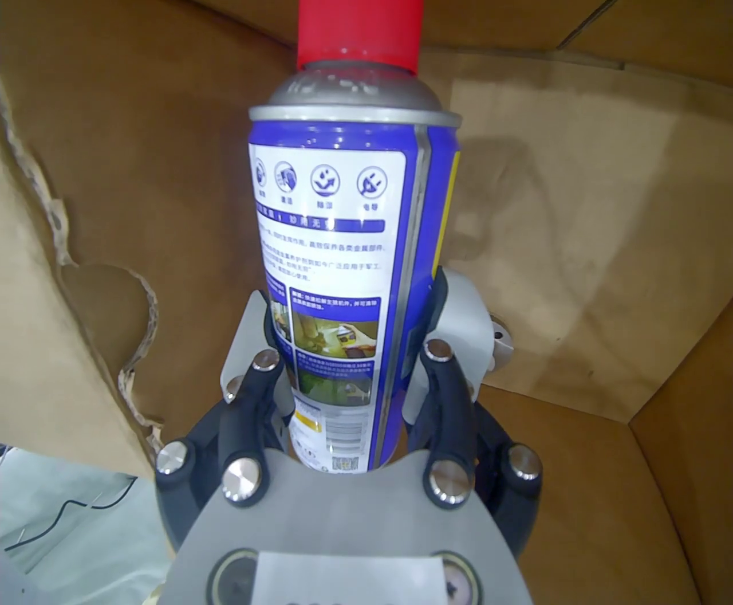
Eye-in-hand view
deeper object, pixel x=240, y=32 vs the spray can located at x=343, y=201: Pixel x=240, y=32
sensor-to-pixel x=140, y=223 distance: 4 inches
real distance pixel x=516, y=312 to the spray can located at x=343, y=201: 7 inches
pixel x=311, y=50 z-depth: 3 inches
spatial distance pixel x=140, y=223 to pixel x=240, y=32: 4 inches
